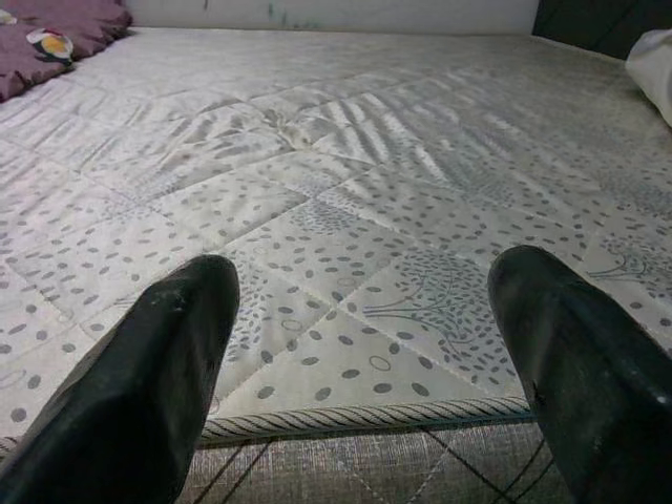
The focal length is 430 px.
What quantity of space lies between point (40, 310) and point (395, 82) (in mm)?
668

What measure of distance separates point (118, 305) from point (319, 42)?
1016 mm

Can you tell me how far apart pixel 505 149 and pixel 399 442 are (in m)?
0.40

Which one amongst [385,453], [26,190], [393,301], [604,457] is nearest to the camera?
[604,457]

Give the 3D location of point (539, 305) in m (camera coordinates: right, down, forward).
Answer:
(0.038, 0.010, 0.080)

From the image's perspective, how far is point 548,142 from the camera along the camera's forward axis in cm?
51.9

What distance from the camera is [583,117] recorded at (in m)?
0.62

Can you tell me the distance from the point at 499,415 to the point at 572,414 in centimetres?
14.3

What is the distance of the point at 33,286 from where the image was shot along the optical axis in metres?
0.26

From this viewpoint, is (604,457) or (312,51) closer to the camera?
(604,457)

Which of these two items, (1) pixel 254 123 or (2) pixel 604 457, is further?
(1) pixel 254 123

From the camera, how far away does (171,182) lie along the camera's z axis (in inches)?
15.29

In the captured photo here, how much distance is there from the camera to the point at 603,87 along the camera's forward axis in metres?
0.80

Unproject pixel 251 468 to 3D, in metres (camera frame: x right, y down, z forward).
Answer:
(-0.037, 0.092, 0.180)

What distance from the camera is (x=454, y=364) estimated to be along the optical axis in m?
0.22

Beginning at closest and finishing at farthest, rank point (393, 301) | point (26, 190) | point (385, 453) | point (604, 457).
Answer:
point (604, 457) < point (385, 453) < point (393, 301) < point (26, 190)

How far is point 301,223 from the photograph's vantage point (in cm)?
33.2

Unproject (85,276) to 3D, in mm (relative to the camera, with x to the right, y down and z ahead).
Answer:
(-161, 16, 271)

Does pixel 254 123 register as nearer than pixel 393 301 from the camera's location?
No

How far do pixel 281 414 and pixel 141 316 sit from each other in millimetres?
139

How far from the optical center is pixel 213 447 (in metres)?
0.18

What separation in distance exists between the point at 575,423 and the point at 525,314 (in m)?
0.02

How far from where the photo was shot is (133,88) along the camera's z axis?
0.66m
